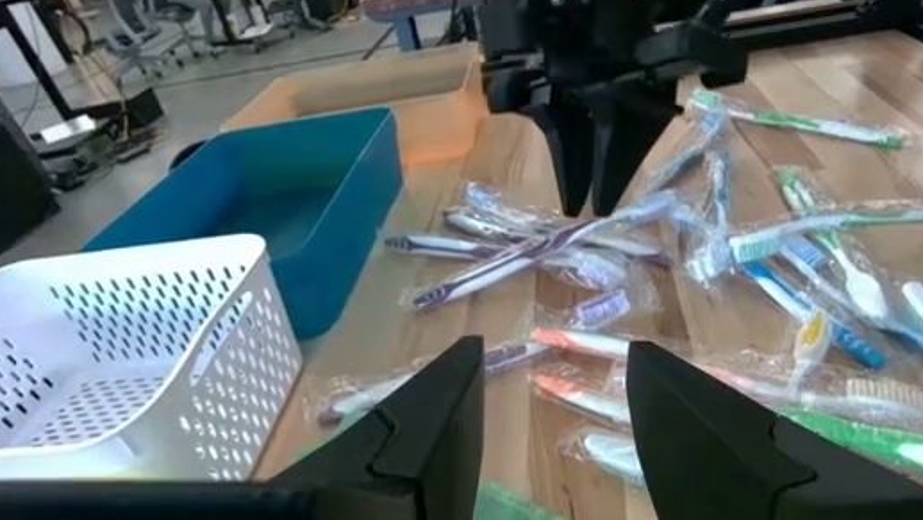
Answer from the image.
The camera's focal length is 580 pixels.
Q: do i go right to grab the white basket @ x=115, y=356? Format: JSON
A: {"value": false}
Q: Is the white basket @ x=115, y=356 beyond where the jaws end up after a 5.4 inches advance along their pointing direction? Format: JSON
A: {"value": true}
